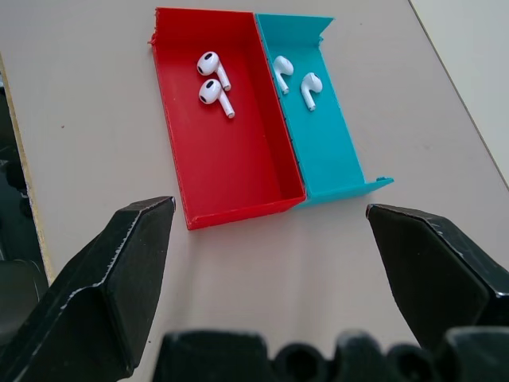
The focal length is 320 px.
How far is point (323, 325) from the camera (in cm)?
20.8
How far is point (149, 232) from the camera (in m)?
0.078
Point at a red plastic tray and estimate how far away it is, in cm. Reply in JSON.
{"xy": [237, 169], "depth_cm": 22.4}
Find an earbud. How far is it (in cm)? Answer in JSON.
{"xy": [209, 64], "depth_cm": 23.2}
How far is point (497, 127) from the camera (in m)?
0.333
